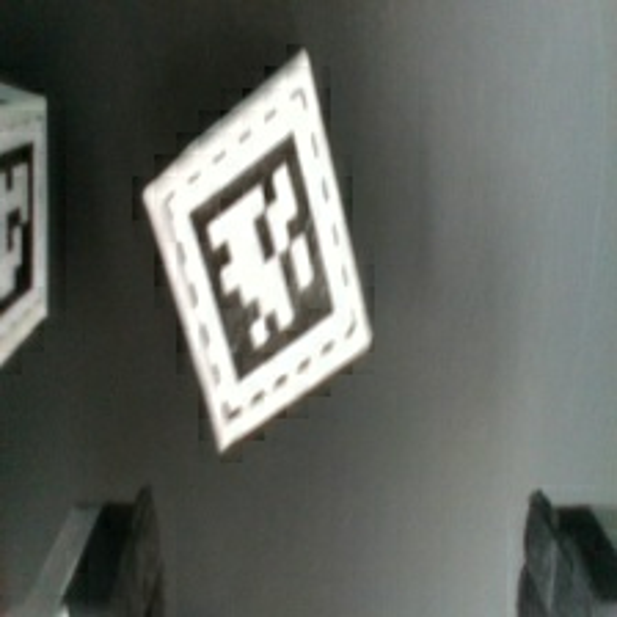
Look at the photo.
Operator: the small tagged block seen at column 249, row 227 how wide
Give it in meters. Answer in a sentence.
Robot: A gripper closing on the small tagged block seen at column 249, row 227 needs an opening of about 0.032 meters.
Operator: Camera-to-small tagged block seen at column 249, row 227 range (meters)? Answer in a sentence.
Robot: The camera sees the small tagged block seen at column 249, row 227 at a depth of 0.077 meters.
